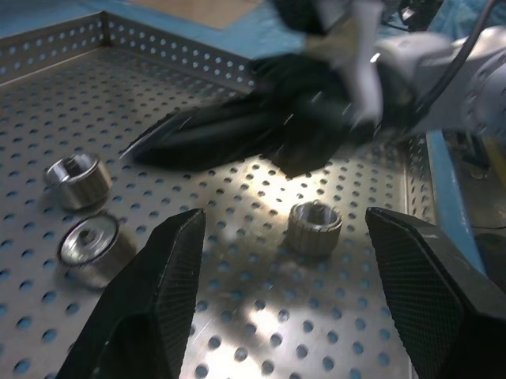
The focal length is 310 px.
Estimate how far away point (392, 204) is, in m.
0.258
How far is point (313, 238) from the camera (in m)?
0.202
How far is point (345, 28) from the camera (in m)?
0.132
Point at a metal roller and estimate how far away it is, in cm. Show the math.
Pixel: (315, 223)
Edge pixels: (311, 255), (317, 201)
Span in the image = sqrt((317 - 311)^2 + (255 - 201)^2) = 54 px
Real span ≈ 3.7 cm
Depth = focal length * real span / span in the image = 310 * 3.7 / 54 = 21.2 cm
